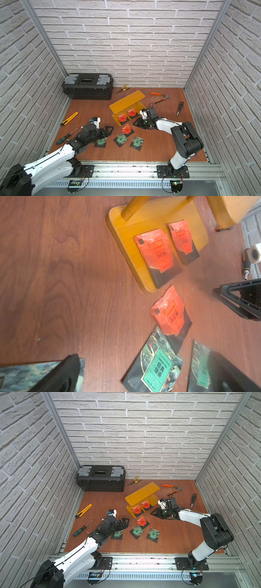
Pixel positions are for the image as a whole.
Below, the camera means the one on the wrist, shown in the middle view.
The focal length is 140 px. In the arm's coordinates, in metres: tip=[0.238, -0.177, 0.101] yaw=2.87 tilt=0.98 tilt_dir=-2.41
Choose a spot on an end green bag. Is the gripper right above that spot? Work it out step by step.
End green bag: at (3, 379)
Going straight down, the gripper lands at: (96, 344)
Offset right in the picture ≈ -0.076 m
Offset up in the picture ≈ -0.019 m
Picture right, in the arm's axes = (cos(yaw), sin(yaw)) = (cos(2.87), sin(2.87)) = (-0.963, 0.268)
Picture up, in the arm's axes = (-sin(yaw), cos(yaw)) = (-0.268, -0.963)
Move = offset right · picture right + offset up · picture up = -0.076 · (-0.963, 0.268) + (-0.019) · (-0.268, -0.963) = (0.078, -0.002) m
New position = tip + move = (0.238, -0.177) + (0.078, -0.002) = (0.316, -0.179) m
Length of the move = √(0.078² + (-0.002)²) = 0.078 m
Lined up (within 0.02 m)? 0.078 ≥ 0.02, so no
